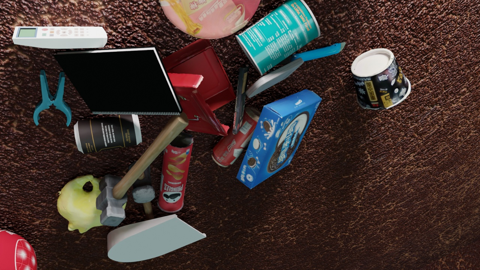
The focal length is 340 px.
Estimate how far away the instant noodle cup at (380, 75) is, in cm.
88.9
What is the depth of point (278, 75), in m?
0.77
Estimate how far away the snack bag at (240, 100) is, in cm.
78.2
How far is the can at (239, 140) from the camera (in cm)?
88.9
